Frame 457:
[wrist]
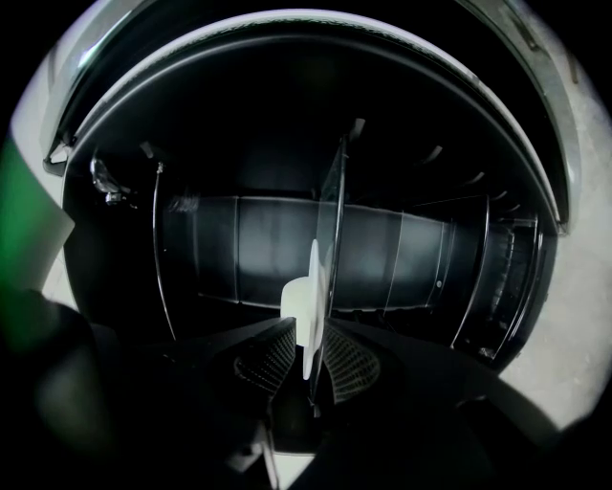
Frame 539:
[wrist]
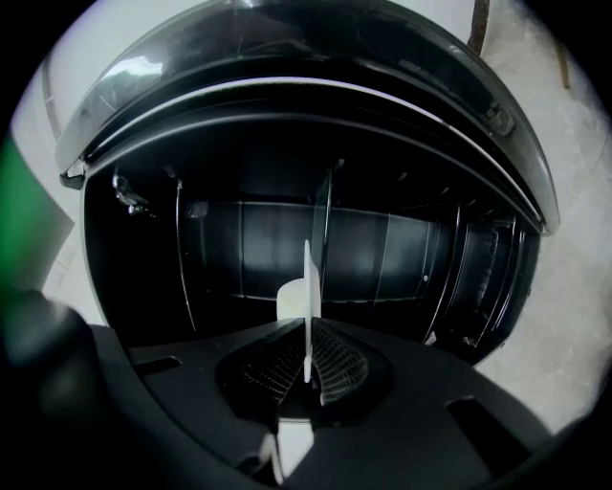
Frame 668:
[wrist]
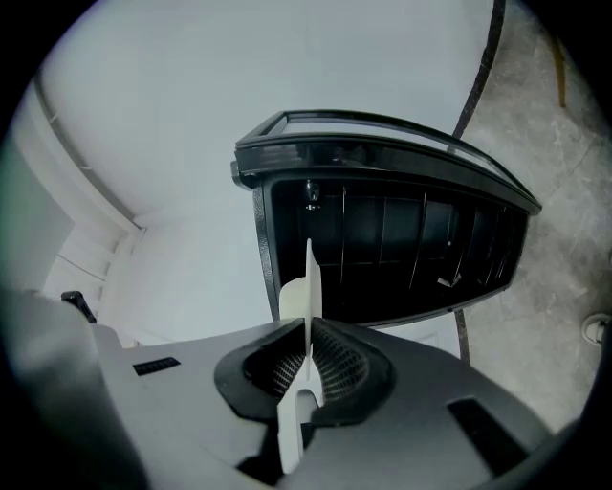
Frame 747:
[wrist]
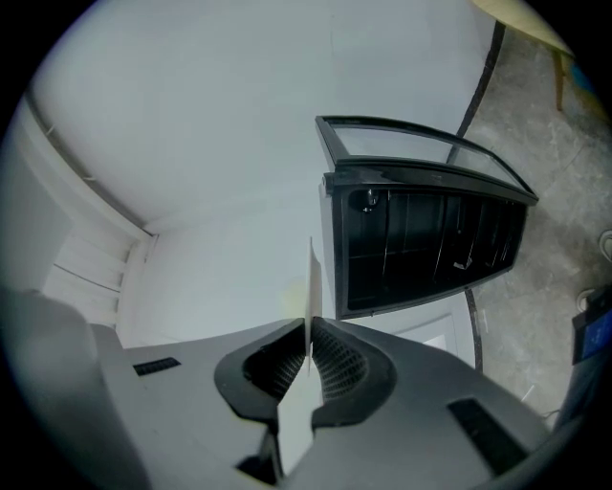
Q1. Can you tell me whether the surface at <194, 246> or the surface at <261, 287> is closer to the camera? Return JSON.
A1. {"estimate": "surface at <261, 287>"}

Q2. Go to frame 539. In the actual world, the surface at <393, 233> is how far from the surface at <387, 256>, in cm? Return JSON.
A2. {"estimate_cm": 7.0}

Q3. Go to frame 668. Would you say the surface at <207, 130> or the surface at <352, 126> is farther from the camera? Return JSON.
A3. {"estimate": "surface at <207, 130>"}

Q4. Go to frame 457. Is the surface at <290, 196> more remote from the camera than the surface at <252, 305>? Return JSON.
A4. {"estimate": false}

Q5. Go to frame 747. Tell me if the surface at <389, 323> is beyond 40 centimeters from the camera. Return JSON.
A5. {"estimate": true}

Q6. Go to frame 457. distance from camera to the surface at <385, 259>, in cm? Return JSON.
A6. {"estimate_cm": 34.8}

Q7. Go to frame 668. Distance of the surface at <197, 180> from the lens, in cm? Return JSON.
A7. {"estimate_cm": 68.0}

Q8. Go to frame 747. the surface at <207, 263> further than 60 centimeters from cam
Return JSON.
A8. {"estimate": true}

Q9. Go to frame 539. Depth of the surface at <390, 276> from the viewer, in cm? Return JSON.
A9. {"estimate_cm": 41.4}

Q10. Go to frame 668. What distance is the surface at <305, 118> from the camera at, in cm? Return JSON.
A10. {"estimate_cm": 36.8}

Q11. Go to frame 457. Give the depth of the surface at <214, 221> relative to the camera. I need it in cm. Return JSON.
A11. {"estimate_cm": 32.7}

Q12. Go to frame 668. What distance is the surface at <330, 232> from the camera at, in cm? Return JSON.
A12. {"estimate_cm": 55.5}

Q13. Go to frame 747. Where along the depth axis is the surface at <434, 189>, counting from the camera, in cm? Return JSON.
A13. {"estimate_cm": 23.9}

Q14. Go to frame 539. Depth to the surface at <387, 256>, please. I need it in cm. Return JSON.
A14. {"estimate_cm": 40.0}

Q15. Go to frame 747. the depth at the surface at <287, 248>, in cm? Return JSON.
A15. {"estimate_cm": 91.3}

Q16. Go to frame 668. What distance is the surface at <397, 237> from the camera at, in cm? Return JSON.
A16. {"estimate_cm": 55.2}

